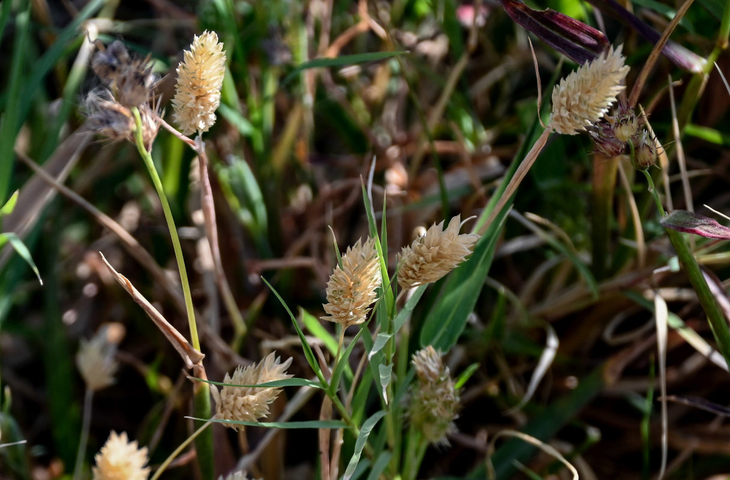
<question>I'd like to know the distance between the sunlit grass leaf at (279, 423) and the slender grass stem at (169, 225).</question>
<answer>They're about 2.1 in apart.</answer>
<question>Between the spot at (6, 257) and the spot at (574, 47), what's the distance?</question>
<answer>roughly 7.6 in</answer>
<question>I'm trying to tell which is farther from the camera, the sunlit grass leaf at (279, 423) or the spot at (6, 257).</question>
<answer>The spot at (6, 257) is deeper.</answer>
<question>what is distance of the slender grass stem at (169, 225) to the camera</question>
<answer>Its depth is about 8.6 in.</answer>
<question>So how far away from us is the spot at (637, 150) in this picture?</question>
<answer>It's roughly 8.6 in from the lens.</answer>
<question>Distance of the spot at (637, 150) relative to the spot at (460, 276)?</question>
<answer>roughly 2.9 in</answer>
